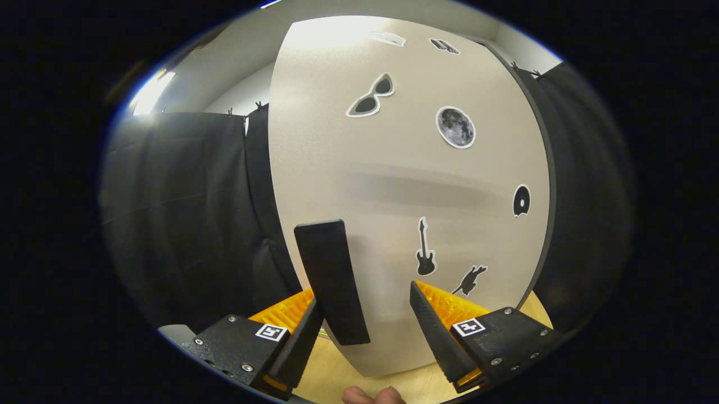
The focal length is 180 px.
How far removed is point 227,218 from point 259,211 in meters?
0.201

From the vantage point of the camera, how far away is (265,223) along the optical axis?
93.0 cm

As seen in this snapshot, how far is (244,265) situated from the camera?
2.645ft

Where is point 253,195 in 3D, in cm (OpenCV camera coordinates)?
(-64.5, -9.2, 92.1)

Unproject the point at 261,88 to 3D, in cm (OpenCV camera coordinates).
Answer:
(-73.7, -99.1, 86.5)

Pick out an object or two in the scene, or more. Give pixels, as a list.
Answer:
- shoe cabinet door (393, 185)
- black bar handle (331, 280)
- light wooden floor (383, 382)
- bright light (149, 92)

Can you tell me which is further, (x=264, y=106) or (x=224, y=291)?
(x=264, y=106)

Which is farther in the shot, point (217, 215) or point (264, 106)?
point (264, 106)

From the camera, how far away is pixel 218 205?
0.757 metres

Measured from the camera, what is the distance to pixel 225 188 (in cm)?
79.6

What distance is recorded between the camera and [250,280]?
0.809 m

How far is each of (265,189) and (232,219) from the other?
266mm

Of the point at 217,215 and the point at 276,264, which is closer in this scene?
the point at 217,215

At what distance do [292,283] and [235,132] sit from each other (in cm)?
113.7

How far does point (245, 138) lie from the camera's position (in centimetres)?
90.6

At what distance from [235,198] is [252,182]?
0.150 meters

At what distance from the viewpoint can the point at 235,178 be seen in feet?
2.783

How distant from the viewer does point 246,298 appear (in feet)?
2.505
